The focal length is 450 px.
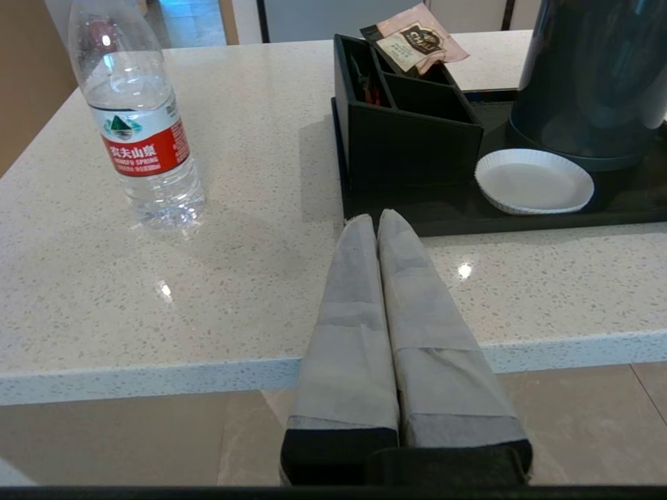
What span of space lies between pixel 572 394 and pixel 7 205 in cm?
138.2

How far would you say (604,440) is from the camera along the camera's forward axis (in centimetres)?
118.4

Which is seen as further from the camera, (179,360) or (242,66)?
(242,66)

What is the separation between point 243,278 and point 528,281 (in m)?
0.223

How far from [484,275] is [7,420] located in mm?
434

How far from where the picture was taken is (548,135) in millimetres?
452

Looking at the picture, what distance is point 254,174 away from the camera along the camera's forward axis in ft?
1.538

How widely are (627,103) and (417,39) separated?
222mm

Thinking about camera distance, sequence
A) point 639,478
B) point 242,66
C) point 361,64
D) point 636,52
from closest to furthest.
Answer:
point 636,52 → point 361,64 → point 242,66 → point 639,478

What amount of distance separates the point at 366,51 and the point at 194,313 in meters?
0.336

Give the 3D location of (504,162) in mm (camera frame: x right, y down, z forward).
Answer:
(173, -88, 457)

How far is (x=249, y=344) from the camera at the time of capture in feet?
1.041

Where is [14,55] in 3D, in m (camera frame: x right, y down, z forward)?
(-1.501, -0.917, 2.143)

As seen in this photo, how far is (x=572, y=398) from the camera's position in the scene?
4.182 ft

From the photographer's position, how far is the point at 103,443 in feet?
1.847

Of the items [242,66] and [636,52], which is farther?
[242,66]

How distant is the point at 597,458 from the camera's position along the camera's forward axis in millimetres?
1155

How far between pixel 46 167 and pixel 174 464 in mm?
573

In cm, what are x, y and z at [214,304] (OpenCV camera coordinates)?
(-9.0, 4.1, 34.5)

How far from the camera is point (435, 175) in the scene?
422 mm

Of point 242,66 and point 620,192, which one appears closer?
point 620,192

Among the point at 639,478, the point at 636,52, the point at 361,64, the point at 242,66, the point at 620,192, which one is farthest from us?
the point at 639,478

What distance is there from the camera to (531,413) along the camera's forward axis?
1.249 meters
